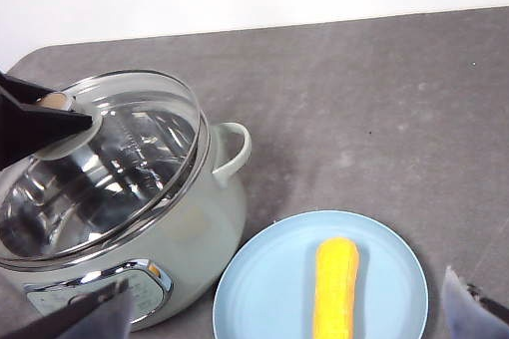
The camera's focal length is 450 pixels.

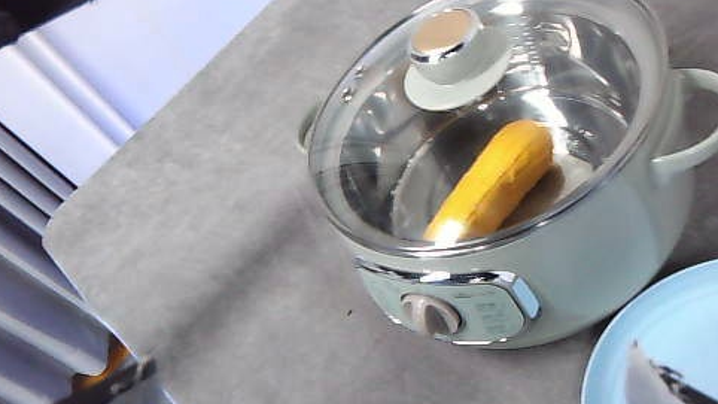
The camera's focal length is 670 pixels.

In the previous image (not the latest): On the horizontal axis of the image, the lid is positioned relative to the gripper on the left.
